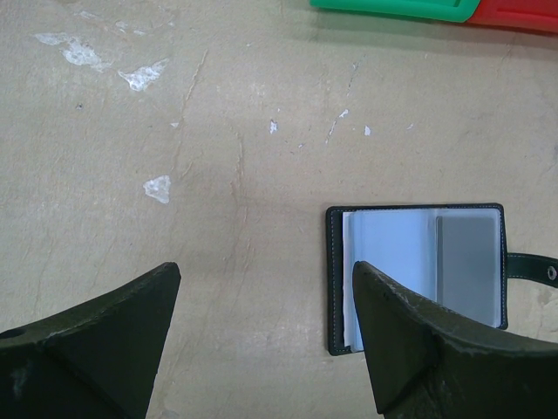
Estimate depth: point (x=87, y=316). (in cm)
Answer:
8.4 centimetres
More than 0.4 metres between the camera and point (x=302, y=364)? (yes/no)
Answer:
No
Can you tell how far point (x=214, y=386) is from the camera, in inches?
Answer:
8.6 inches
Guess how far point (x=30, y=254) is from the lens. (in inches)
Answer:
7.6 inches
